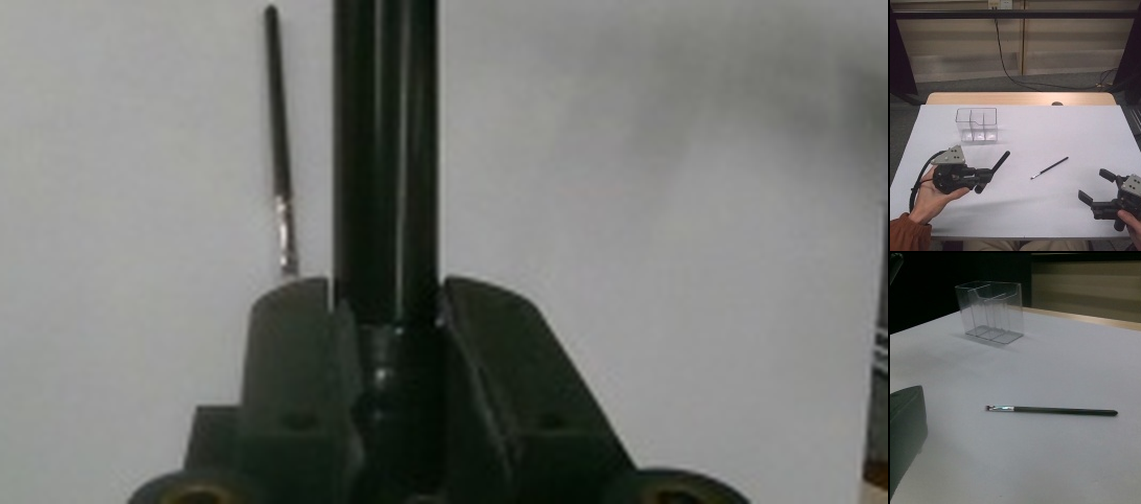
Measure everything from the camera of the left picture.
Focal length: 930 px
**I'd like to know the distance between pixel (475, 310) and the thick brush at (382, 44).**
Approx. 1.1 inches.

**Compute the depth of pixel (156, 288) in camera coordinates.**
Approx. 10.1 inches.

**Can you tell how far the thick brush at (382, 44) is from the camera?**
Approx. 3.4 inches.

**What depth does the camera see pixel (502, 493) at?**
Approx. 3.0 inches.

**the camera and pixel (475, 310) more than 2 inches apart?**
Yes.

